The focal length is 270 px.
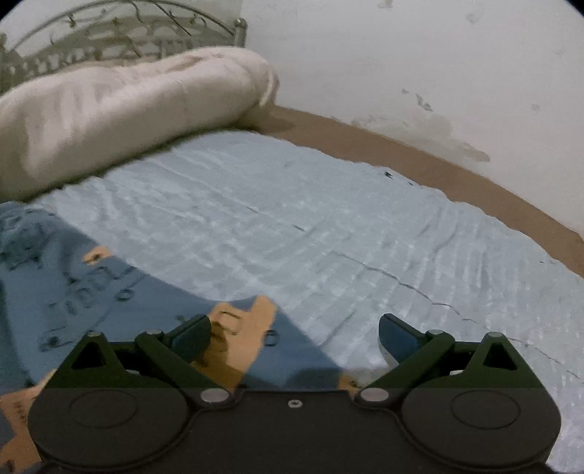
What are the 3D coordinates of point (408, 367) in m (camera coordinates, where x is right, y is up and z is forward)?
(0.032, -0.033, 0.069)

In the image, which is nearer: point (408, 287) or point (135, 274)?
point (135, 274)

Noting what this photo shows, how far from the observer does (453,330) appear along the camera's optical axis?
0.19 meters

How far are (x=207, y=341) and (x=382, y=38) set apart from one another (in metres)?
1.41

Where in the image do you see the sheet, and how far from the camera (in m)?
[328, 226], 0.302 m

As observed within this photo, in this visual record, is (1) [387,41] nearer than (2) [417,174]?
No

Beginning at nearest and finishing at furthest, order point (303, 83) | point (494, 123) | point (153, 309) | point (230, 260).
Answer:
1. point (153, 309)
2. point (230, 260)
3. point (494, 123)
4. point (303, 83)

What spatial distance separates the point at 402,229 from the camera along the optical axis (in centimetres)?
31.9

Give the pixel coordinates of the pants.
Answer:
[91, 291]

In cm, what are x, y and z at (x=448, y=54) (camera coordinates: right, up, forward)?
(66.9, 85.9, 82.6)

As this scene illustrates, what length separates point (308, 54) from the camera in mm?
1203

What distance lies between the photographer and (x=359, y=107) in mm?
1204

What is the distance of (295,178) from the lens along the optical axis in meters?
0.40

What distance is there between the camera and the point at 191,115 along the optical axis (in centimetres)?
50.3

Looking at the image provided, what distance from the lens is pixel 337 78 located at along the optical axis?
119.1 centimetres

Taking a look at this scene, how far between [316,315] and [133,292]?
0.432ft

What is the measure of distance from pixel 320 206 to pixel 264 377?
0.24 meters

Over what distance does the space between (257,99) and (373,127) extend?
0.72 meters

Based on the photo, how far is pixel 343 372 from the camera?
5.66 inches
